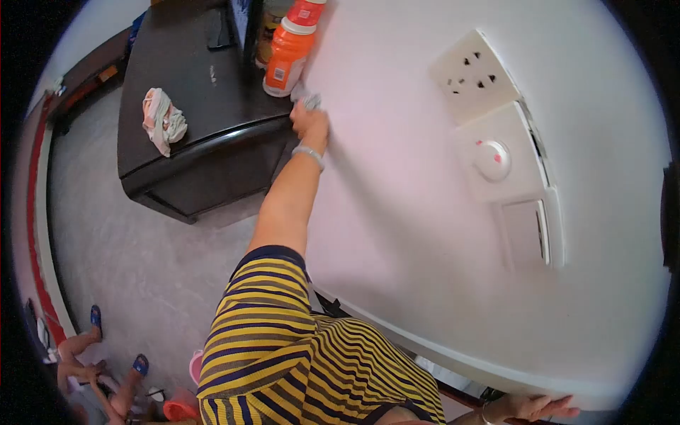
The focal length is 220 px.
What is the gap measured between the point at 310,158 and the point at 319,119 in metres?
0.113

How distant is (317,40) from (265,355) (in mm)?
521

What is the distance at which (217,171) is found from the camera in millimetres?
591

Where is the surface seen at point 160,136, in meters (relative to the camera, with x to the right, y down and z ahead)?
(-0.393, -0.165, 0.312)

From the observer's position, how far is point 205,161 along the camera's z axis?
52.0cm

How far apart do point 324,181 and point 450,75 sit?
42.5 cm

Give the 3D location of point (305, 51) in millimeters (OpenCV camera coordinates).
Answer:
(-90, -361, 377)

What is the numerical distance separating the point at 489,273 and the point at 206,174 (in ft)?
2.428

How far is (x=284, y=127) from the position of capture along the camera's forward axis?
534 millimetres

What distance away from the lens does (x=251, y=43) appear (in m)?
0.396

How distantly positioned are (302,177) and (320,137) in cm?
14.5

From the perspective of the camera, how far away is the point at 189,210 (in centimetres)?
67.7

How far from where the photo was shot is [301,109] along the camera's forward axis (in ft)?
1.438

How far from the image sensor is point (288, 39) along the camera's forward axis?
31.6 cm

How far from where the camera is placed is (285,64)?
379mm

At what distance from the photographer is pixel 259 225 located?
0.280m

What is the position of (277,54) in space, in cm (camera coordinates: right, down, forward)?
(-14.4, -33.5, 34.9)
